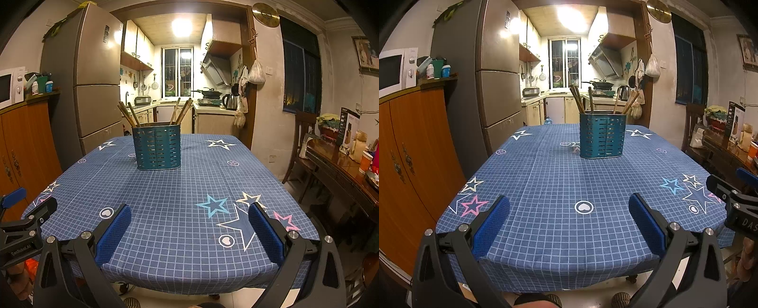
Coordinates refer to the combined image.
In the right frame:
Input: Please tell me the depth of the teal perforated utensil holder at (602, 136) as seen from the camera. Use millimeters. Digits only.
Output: 426
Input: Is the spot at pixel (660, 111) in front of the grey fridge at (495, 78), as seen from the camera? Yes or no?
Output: No
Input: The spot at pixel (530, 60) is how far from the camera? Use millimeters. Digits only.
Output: 2690
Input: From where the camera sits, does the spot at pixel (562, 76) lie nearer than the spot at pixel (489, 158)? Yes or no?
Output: No
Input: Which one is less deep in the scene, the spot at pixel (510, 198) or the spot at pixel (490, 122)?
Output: spot at pixel (510, 198)
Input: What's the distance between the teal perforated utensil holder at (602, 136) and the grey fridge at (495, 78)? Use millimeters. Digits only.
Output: 790
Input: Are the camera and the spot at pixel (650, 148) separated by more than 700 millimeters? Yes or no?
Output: No
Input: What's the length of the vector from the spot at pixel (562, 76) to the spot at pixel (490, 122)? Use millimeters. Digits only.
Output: 3046
